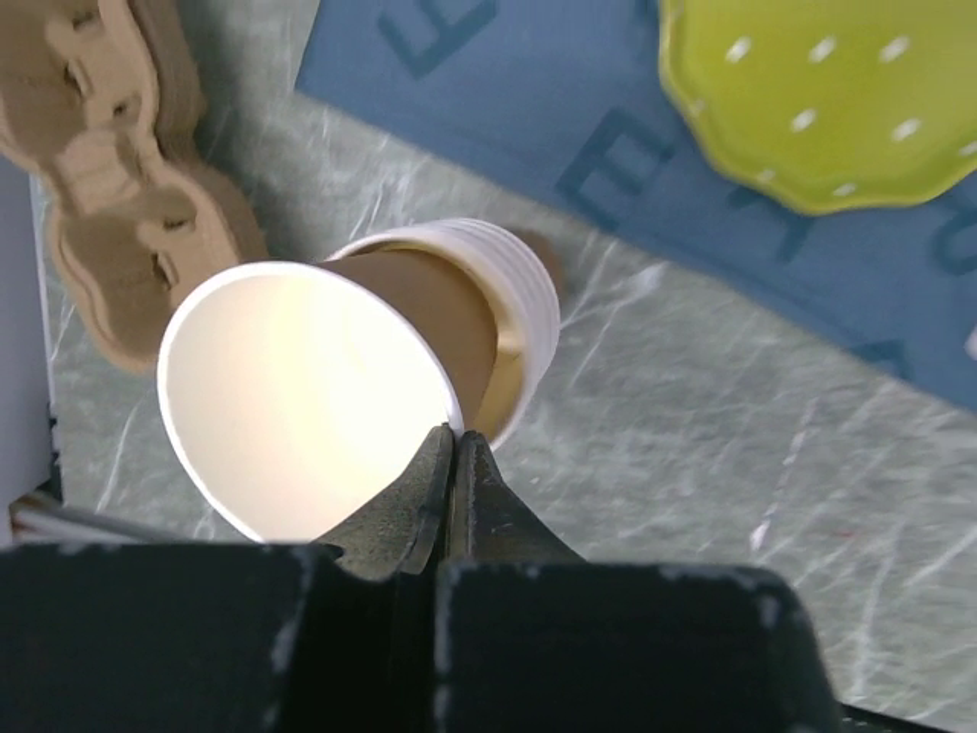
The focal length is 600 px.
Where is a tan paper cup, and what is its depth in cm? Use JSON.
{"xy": [307, 377], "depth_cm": 19.2}
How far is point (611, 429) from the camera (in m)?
0.376
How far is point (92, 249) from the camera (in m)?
0.324
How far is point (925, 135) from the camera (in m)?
0.291
